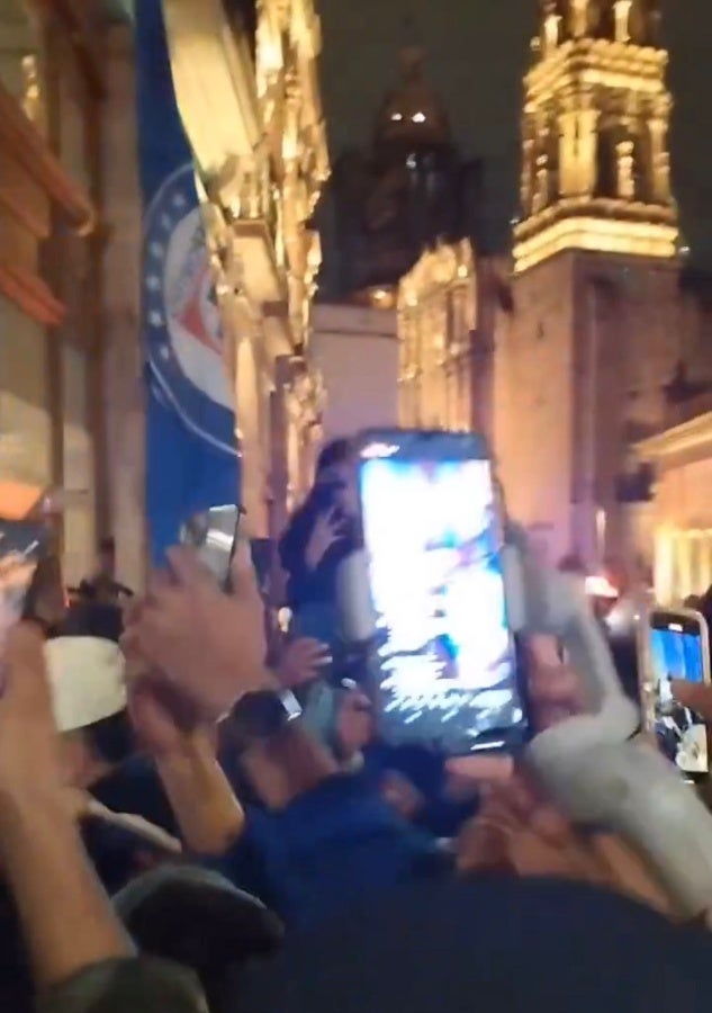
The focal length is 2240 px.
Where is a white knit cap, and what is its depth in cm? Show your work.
Pixel: (84, 680)
Opposite edges: (83, 637), (86, 727)
Apparent span = √((86 - 83)² + (727 - 637)²) = 90 px
True span ≈ 19.0 cm
Distance = focal length × true span / apparent span = 2240 × 19.0 / 90 = 472.9 cm
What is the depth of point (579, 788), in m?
4.924
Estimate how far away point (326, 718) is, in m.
5.106
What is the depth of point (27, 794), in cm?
419.2
